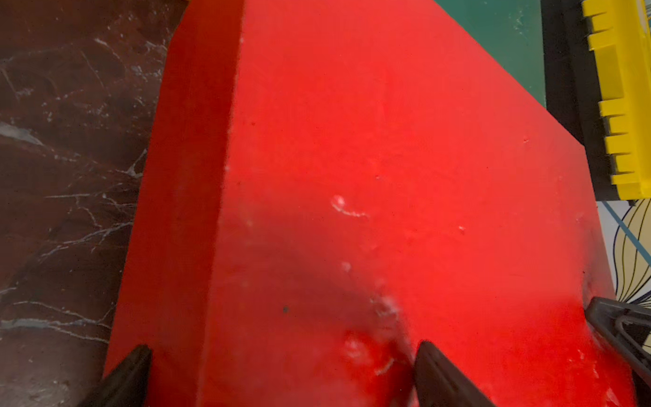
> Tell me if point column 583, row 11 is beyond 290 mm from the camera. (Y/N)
Y
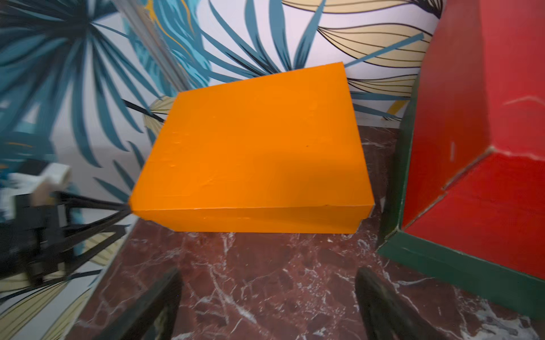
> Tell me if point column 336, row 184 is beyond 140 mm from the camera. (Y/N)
Y
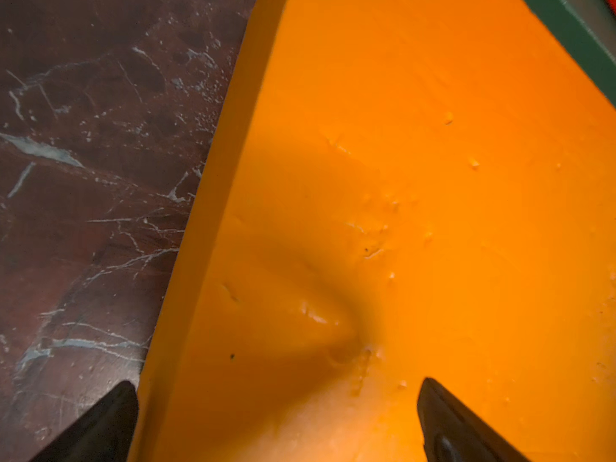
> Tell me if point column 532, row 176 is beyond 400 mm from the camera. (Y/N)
N
